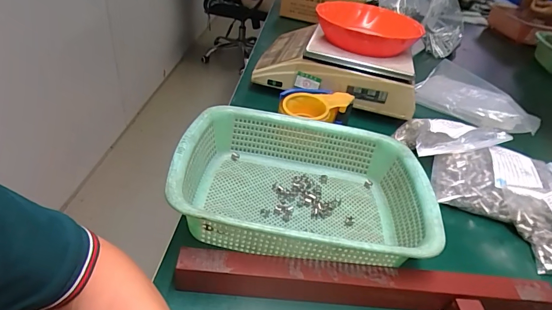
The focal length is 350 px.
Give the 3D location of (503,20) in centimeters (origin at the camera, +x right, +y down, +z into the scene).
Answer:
(87.1, -51.7, 135.1)

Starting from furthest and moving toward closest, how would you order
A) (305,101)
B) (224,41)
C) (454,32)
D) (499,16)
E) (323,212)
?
(224,41)
(499,16)
(454,32)
(305,101)
(323,212)

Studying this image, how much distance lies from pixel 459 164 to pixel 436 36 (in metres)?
0.643

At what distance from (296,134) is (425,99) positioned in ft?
1.380

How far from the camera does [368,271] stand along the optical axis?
0.366m

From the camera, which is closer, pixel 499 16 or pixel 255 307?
pixel 255 307

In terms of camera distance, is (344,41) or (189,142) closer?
(189,142)

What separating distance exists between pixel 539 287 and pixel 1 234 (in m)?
0.500

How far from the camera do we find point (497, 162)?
0.547 meters

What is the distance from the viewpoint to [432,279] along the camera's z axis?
1.212 ft

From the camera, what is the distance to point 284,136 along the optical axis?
51.4cm

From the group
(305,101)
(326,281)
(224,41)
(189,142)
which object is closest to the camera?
(326,281)

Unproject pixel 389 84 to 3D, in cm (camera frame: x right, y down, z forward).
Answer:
(20.9, -13.0, 65.0)

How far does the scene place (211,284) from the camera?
1.147 feet

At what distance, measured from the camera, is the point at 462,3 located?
1478 millimetres

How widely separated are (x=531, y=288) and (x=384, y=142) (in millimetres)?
236

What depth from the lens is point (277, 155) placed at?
530 millimetres

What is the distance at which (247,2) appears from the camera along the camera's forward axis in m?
2.403

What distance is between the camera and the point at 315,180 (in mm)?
511

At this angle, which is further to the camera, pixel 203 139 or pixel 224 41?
pixel 224 41

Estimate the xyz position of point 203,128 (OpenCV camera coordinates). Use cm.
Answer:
(-9.2, -3.4, 44.9)

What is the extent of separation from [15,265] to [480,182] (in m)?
0.568

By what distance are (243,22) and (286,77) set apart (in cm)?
189.8
